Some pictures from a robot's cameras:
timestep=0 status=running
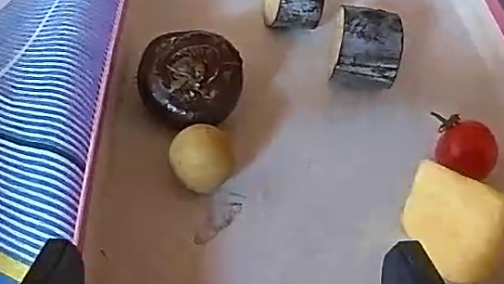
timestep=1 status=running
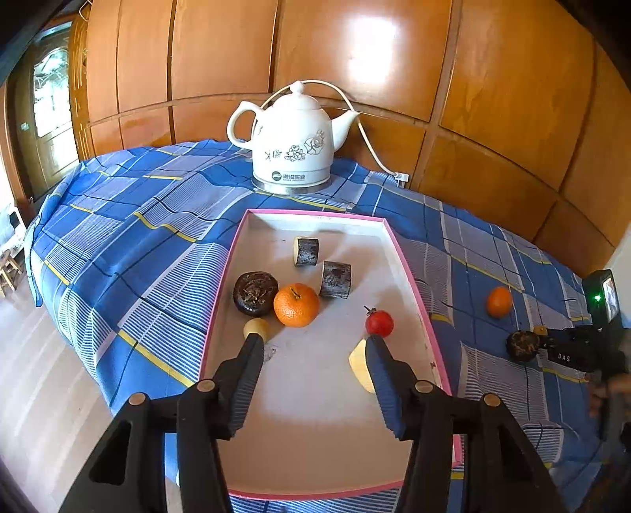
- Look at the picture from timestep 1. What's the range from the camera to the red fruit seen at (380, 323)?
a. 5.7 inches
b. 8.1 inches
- b. 8.1 inches
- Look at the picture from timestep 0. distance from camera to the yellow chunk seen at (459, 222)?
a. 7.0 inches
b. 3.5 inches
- a. 7.0 inches
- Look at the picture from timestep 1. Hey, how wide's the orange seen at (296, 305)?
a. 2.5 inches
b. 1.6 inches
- b. 1.6 inches
